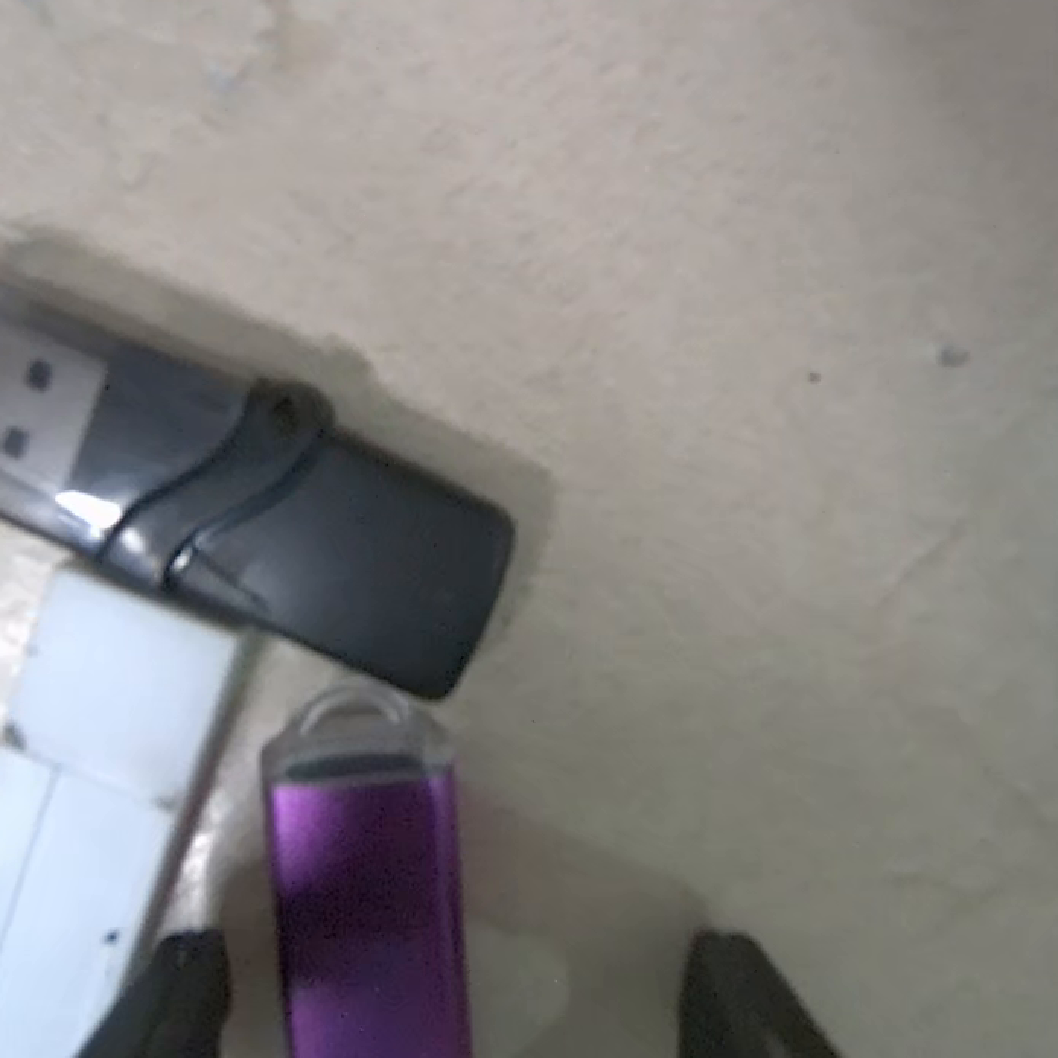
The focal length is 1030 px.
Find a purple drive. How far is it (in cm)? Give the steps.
Location: (363, 792)
Edges: (284, 1002), (464, 987)
Size in the image = sqrt((464 - 284)**2 + (1002 - 987)**2) = 181 px
True size ~ 1.7 cm
Distance = focal length * true size / size in the image = 1030 * 1.7 / 181 = 9.7 cm
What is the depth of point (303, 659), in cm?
9.9
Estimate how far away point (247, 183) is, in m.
0.096
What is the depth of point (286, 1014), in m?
0.095
